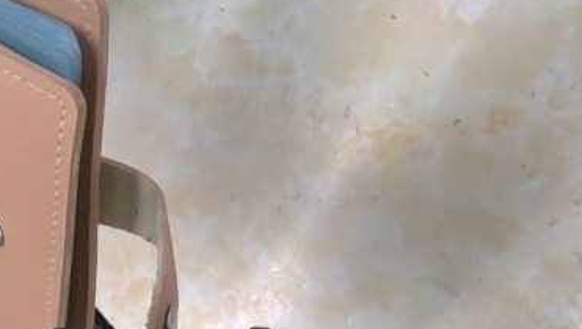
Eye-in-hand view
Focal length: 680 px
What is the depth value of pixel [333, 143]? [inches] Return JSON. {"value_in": 13.7}
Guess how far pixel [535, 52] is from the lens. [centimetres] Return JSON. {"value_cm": 31.2}
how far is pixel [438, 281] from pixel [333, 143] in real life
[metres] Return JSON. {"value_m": 0.086}
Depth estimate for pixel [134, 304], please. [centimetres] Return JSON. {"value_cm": 38.7}
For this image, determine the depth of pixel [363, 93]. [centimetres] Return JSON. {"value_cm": 34.8}
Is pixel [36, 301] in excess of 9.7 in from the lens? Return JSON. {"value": false}
